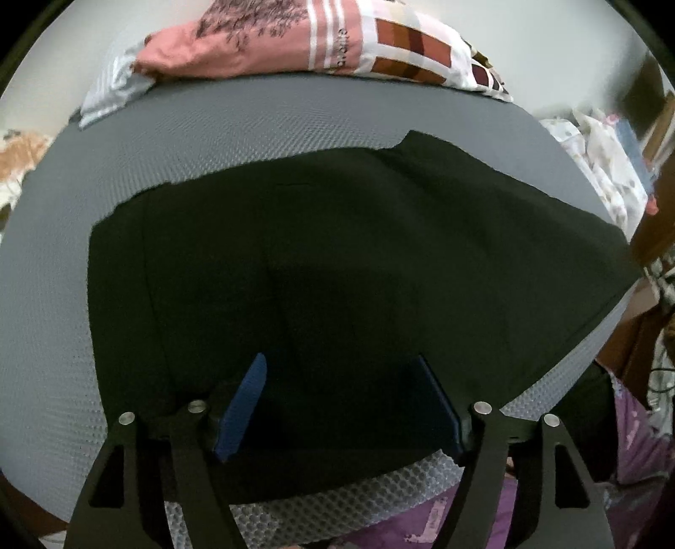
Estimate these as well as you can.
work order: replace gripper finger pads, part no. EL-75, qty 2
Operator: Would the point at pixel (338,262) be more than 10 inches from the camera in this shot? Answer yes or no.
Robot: no
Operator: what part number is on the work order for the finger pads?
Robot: EL-75
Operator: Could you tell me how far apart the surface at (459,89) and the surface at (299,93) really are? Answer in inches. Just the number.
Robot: 14.3
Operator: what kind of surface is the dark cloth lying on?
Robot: a grey, mesh-textured padded surface
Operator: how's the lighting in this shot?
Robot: it's fairly dim, and the dark cloth shows very little detail.
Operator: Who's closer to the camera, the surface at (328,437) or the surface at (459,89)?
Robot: surface at (328,437)
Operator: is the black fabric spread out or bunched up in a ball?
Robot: spread out mostly flat
